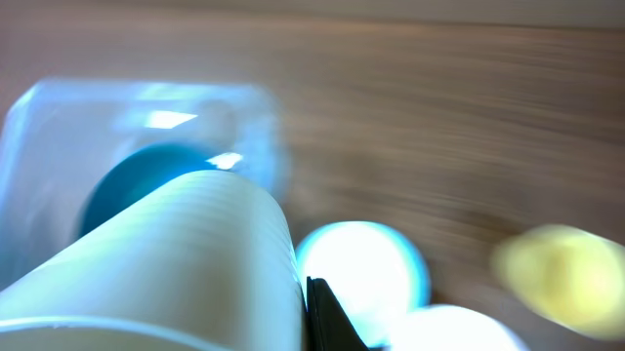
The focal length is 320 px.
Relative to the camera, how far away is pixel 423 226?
35.8 centimetres

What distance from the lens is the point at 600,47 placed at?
0.362m

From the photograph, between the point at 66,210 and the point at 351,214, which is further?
the point at 66,210

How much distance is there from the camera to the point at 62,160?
0.459 metres

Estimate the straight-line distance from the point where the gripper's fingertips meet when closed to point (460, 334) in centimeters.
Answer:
28.1

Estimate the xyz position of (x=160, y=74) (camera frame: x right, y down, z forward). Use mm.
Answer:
(-217, -146, 459)

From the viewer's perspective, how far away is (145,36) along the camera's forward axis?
18.78 inches

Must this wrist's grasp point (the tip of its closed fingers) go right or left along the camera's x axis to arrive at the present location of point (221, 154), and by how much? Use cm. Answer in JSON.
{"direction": "left", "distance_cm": 11.6}

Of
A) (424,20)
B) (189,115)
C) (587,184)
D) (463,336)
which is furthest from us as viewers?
(189,115)

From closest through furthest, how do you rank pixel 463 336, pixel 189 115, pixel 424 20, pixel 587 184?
1. pixel 463 336
2. pixel 587 184
3. pixel 424 20
4. pixel 189 115

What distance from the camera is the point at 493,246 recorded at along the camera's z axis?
34.2 cm

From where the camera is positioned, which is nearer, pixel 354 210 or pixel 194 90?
pixel 354 210

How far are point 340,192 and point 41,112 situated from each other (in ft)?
1.562

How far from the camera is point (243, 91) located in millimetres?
430

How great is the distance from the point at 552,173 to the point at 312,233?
27.6 centimetres

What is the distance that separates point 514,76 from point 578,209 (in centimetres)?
16.4

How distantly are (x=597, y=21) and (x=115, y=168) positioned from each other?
565 mm

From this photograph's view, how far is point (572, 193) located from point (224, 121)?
0.419 m

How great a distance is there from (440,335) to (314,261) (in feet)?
0.477

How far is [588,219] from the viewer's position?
1.088 feet

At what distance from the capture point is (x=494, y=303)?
13.05 inches

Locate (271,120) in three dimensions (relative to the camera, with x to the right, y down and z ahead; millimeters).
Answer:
(-49, -70, 414)

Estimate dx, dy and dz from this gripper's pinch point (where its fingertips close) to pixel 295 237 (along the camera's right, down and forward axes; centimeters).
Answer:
(-1.7, 4.1, 28.6)

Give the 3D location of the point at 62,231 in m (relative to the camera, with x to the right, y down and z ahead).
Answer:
(-0.343, 0.080, 0.435)

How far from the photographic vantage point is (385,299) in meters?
0.339

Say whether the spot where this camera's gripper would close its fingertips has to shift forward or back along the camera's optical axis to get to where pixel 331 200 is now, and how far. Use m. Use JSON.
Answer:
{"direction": "forward", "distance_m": 0.287}
